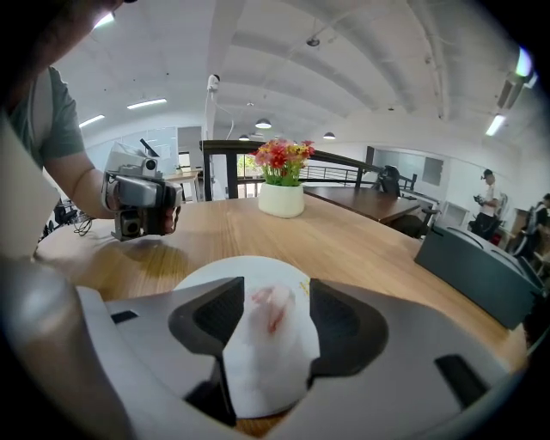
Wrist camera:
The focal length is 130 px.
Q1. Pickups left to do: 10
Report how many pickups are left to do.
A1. 10 pickups

Q2. Range to pixel x=177, y=287, in inches?
A2. Approximately 4.3 inches.

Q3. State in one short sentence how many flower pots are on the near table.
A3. There is one flower pot on the near table.

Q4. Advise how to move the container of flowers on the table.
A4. Keep upright, grip the pot

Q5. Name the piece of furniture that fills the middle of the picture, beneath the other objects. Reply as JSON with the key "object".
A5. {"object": "wooden table"}

